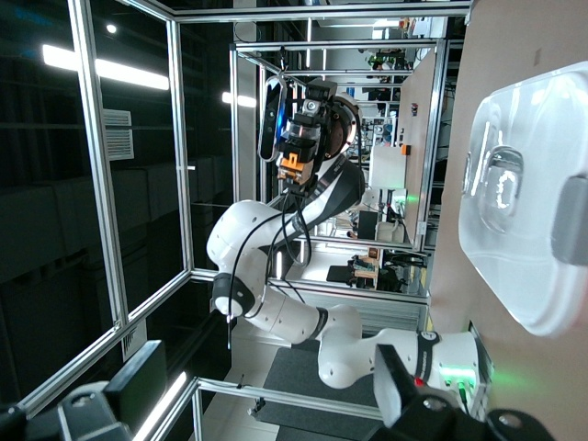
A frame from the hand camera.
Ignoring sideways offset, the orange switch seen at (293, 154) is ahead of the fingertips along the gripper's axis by 306 mm.
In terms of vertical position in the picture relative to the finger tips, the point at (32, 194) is further up.
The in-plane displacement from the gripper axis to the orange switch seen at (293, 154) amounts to 10 mm right and 111 mm up.
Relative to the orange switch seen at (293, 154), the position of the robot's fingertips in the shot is lower.
